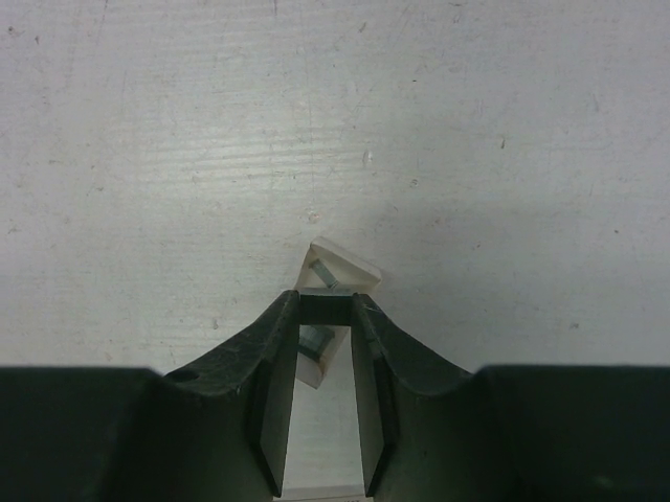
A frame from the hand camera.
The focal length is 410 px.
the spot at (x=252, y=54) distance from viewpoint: 6.5 inches
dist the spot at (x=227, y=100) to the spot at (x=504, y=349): 6.0 inches
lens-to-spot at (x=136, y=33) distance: 6.5 inches
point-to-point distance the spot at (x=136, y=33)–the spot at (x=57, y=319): 4.9 inches
